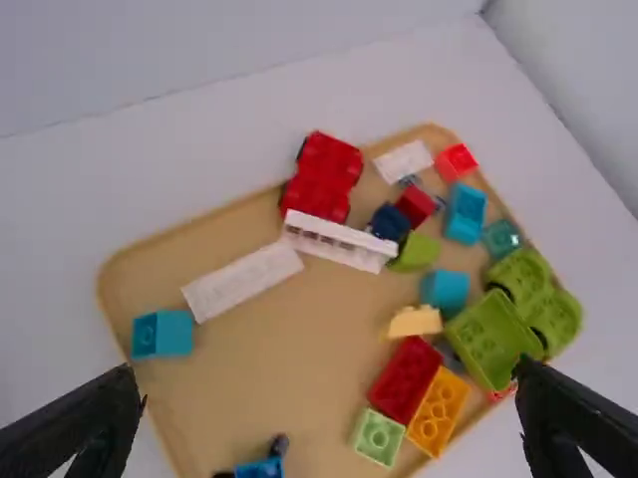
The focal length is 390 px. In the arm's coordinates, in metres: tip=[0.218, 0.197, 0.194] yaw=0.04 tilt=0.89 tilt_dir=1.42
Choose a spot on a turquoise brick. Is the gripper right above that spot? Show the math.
Turquoise brick: at (168, 336)
Going straight down, the gripper lands at: (263, 403)
Error right in the picture ≈ -0.073 m
Error up in the picture ≈ 0.045 m
Picture right, in the arm's axes = (cos(yaw), sin(yaw)) = (cos(0.04), sin(0.04)) = (0.999, 0.040)
Picture up, in the arm's axes = (-sin(yaw), cos(yaw)) = (-0.040, 0.999)
Move = error right × picture right + error up × picture up = -0.073 × (0.999, 0.040) + 0.045 × (-0.040, 0.999) = (-0.075, 0.042) m
Target = tip + move = (0.218, 0.197) + (-0.075, 0.042) = (0.143, 0.239) m
Distance to move = √((-0.075)² + 0.042²) = 0.086 m
Lined up (within 0.02 m)? 0.086 ≥ 0.02, so no
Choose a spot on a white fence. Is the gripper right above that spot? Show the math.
White fence: at (340, 242)
Going straight down, the gripper lands at: (263, 403)
Error right in the picture ≈ 0.056 m
Error up in the picture ≈ 0.130 m
Picture right, in the arm's axes = (cos(yaw), sin(yaw)) = (cos(0.04), sin(0.04)) = (0.999, 0.040)
Picture up, in the arm's axes = (-sin(yaw), cos(yaw)) = (-0.040, 0.999)
Move = error right × picture right + error up × picture up = 0.056 × (0.999, 0.040) + 0.130 × (-0.040, 0.999) = (0.051, 0.132) m
Target = tip + move = (0.218, 0.197) + (0.051, 0.132) = (0.269, 0.329) m
Distance to move = √(0.051² + 0.132²) = 0.142 m
Lined up (within 0.02 m)? 0.142 ≥ 0.02, so no
